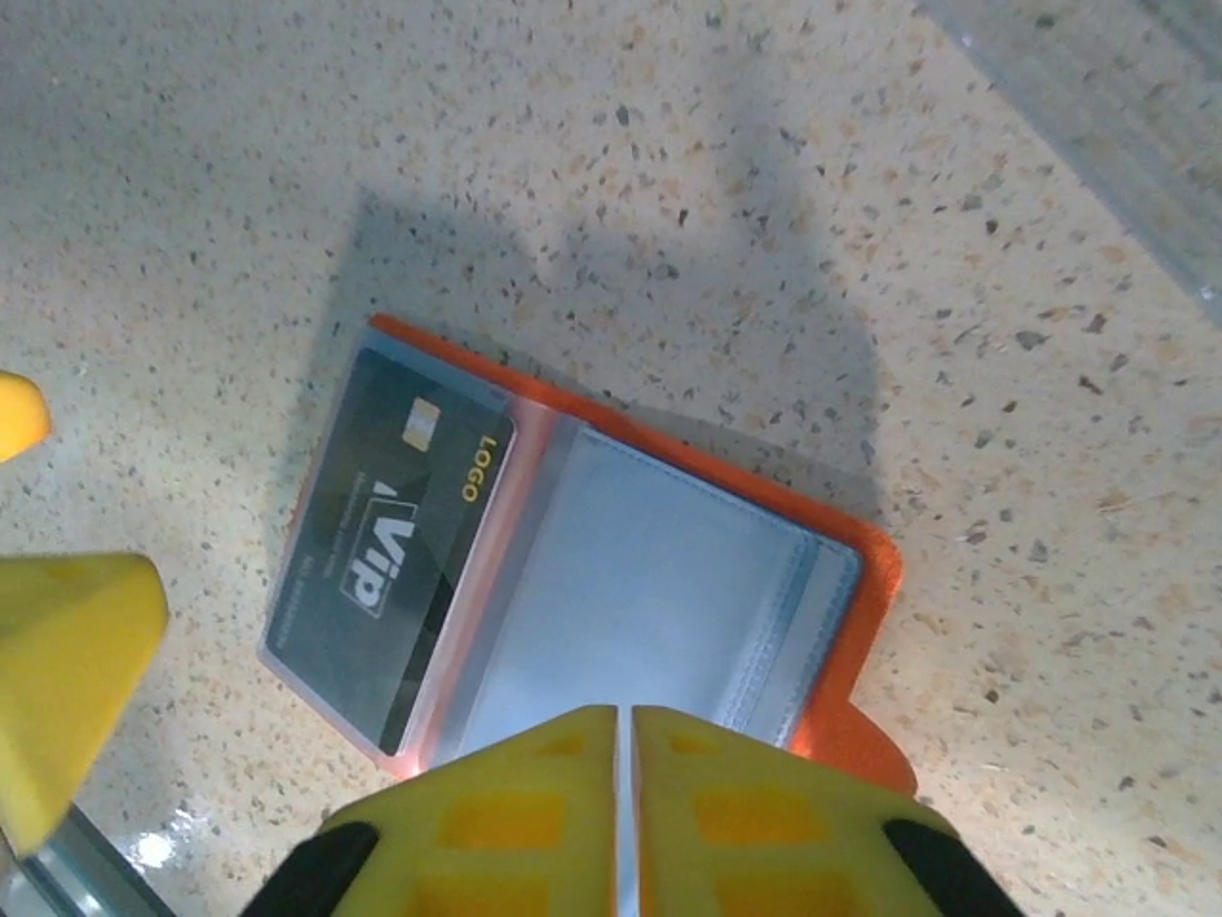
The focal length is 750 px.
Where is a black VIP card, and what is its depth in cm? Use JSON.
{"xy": [396, 501], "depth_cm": 17.7}
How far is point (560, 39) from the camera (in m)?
0.175
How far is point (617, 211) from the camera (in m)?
0.166
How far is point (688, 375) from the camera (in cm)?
15.6
